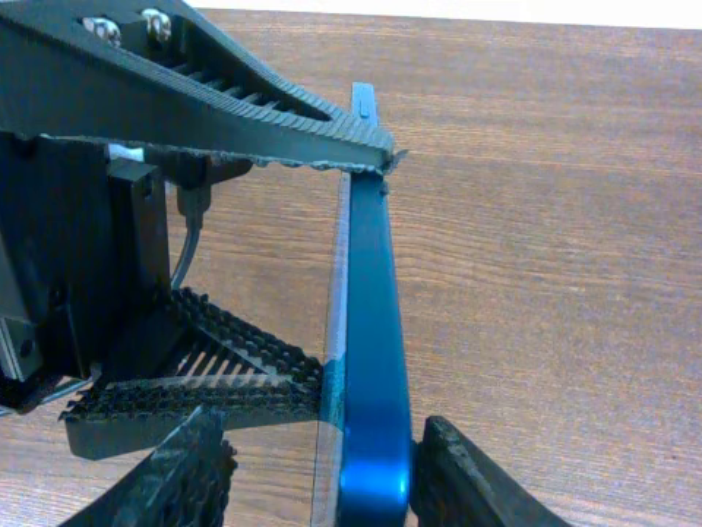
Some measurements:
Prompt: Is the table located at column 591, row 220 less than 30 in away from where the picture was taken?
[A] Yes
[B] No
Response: [A]

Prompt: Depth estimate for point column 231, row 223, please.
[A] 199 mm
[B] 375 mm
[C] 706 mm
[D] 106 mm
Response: [B]

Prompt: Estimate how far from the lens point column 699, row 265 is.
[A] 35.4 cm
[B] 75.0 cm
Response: [A]

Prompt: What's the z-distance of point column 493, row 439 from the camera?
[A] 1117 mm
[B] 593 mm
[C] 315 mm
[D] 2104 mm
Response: [C]

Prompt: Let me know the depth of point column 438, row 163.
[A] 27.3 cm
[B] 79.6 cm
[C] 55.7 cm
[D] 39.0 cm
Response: [D]

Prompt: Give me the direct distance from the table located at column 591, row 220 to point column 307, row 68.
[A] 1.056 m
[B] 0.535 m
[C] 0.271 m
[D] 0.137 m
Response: [C]

